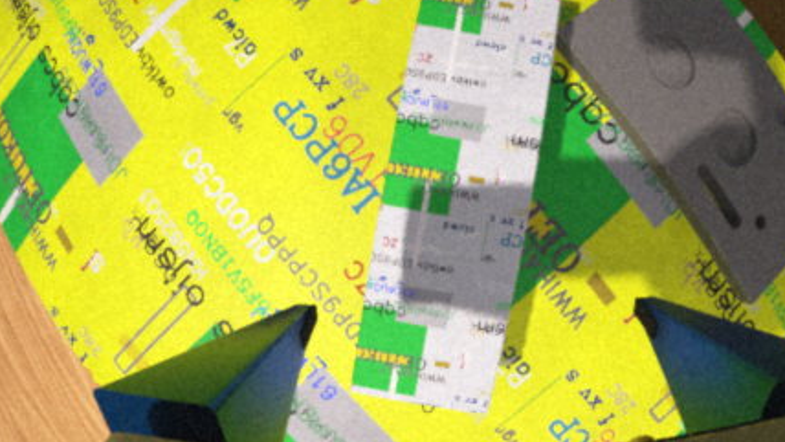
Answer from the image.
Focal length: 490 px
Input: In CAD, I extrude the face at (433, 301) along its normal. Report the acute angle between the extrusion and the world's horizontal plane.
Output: 90 deg
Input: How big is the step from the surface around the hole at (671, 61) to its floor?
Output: 0.5 centimetres
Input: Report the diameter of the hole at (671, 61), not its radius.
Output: 2.9 centimetres
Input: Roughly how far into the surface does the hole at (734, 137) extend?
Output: 0.4 centimetres
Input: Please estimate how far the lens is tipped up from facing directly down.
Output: 5 deg
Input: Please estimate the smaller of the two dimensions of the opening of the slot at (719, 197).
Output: 0.8 centimetres
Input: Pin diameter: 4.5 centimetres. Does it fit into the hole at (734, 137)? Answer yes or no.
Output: No
